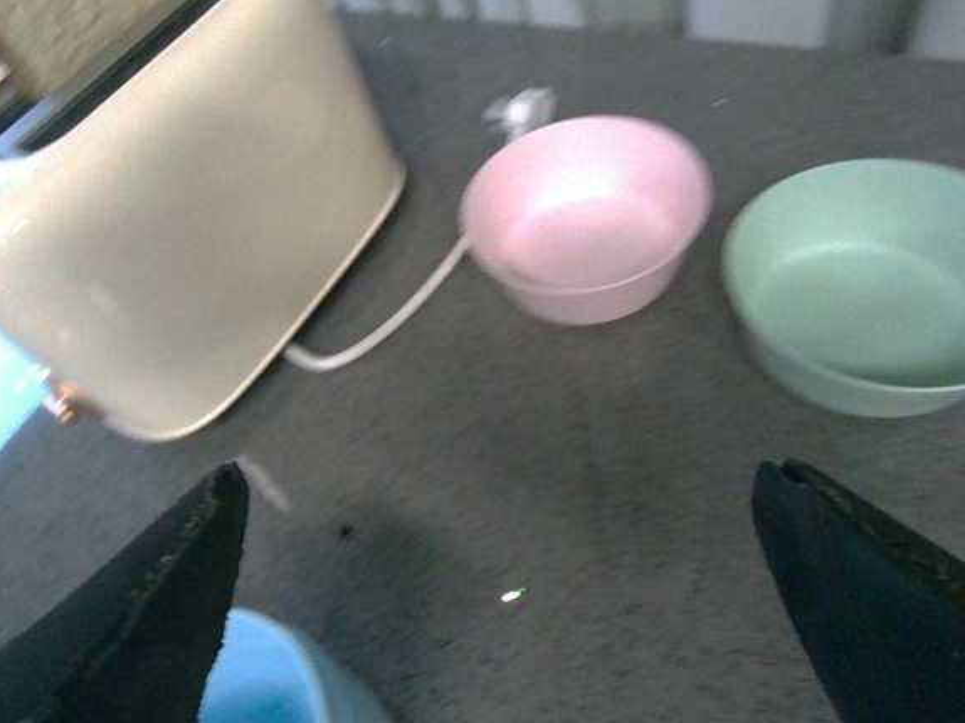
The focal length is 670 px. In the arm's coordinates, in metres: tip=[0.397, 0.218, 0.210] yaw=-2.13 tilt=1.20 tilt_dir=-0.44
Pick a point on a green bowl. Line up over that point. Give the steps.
Green bowl: pixel (843, 261)
Where the gripper would land: (591, 693)
Offset right in the picture ≈ 0.141 m
Offset up in the picture ≈ 0.174 m
Picture right, in the arm's axes = (cos(yaw), sin(yaw)) = (cos(-2.13), sin(-2.13)) = (-0.531, -0.848)
Picture up, in the arm's axes = (-sin(yaw), cos(yaw)) = (0.848, -0.531)
Move = offset right × picture right + offset up × picture up = 0.141 × (-0.531, -0.848) + 0.174 × (0.848, -0.531) = (0.073, -0.212) m
Goal = tip + move = (0.397, 0.218) + (0.073, -0.212) = (0.470, 0.006) m
Length of the move = √(0.073² + (-0.212)²) = 0.224 m
Lined up to begin with (within 0.02 m)? 0.224 ≥ 0.02, so no
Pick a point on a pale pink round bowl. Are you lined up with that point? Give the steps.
Pale pink round bowl: pixel (582, 217)
Where the gripper would land: (591, 693)
Offset right in the picture ≈ 0.026 m
Offset up in the picture ≈ 0.231 m
Picture right, in the arm's axes = (cos(yaw), sin(yaw)) = (cos(-2.13), sin(-2.13)) = (-0.531, -0.848)
Picture up, in the arm's axes = (-sin(yaw), cos(yaw)) = (0.848, -0.531)
Move = offset right × picture right + offset up × picture up = 0.026 × (-0.531, -0.848) + 0.231 × (0.848, -0.531) = (0.182, -0.145) m
Goal = tip + move = (0.397, 0.218) + (0.182, -0.145) = (0.579, 0.073) m
Length of the move = √(0.182² + (-0.145)²) = 0.233 m
Lined up (within 0.02 m)? 0.233 ≥ 0.02, so no
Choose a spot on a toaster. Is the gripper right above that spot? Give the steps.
Toaster: pixel (148, 222)
Where the gripper would land: (591, 693)
Offset right in the picture ≈ -0.152 m
Offset up in the picture ≈ 0.161 m
Picture right, in the arm's axes = (cos(yaw), sin(yaw)) = (cos(-2.13), sin(-2.13)) = (-0.531, -0.848)
Picture up, in the arm's axes = (-sin(yaw), cos(yaw)) = (0.848, -0.531)
Move = offset right × picture right + offset up × picture up = -0.152 × (-0.531, -0.848) + 0.161 × (0.848, -0.531) = (0.217, 0.043) m
Goal = tip + move = (0.397, 0.218) + (0.217, 0.043) = (0.614, 0.261) m
Length of the move = √(0.217² + 0.043²) = 0.221 m
Lined up (within 0.02 m)? 0.221 ≥ 0.02, so no
